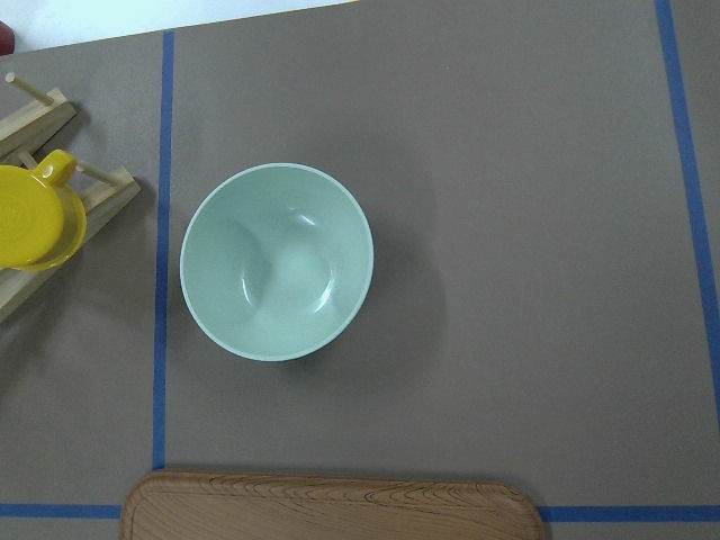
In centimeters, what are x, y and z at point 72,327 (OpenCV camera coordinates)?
(-23.6, 4.5, 42.9)

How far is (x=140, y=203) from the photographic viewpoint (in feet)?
1.44

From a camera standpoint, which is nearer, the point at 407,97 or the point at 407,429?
the point at 407,429

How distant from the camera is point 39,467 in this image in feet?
1.36

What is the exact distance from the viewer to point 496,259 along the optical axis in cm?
38.2

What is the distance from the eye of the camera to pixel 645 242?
0.37 m

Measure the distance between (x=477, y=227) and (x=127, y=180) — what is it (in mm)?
281

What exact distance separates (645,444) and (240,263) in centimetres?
30.9

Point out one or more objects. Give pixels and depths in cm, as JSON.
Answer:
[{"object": "pale-green bowl", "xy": [276, 260], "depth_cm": 40.3}]

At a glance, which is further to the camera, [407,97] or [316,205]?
[407,97]

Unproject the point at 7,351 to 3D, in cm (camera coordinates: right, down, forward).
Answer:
(-29.5, 6.6, 43.5)

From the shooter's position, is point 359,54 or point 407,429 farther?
point 359,54

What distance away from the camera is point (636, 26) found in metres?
0.39

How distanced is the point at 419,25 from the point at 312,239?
0.638 ft

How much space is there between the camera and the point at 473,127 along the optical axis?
0.40 metres

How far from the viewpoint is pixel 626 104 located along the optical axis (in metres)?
0.38

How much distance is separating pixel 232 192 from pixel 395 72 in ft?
0.54

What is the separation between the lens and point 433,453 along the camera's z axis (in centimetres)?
36.7
